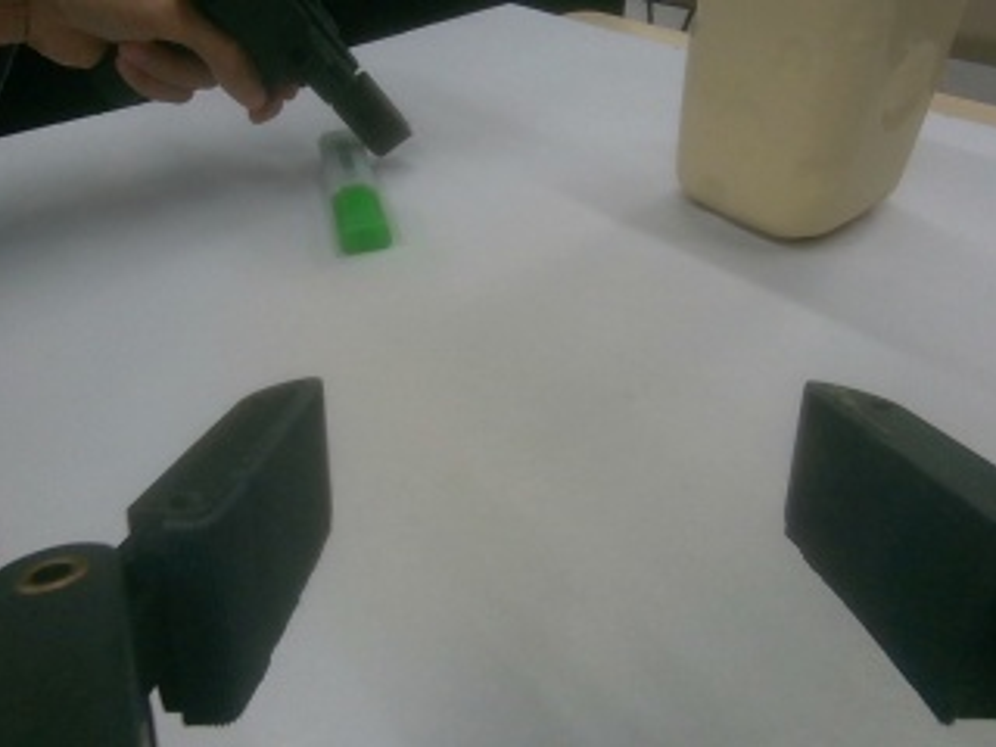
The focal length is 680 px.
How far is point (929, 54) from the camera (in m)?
0.256
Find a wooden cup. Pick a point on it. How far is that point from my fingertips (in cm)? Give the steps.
Where the fingertips would meet: pixel (550, 413), depth: about 11.2 cm
Wooden cup: pixel (810, 104), depth: about 25.5 cm
Ahead = object depth - fingertip depth = 25.5 - 11.2 = 14.3 cm
Right of the fingertips: about 11.0 cm
Down from the fingertips: about -10.9 cm
Distance = sqrt(ahead^2 + right^2 + down^2) = sqrt(14.3^2 + 11.0^2 + (-10.9)^2) = 21.1 cm
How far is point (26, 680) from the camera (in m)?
0.051
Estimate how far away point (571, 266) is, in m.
0.297
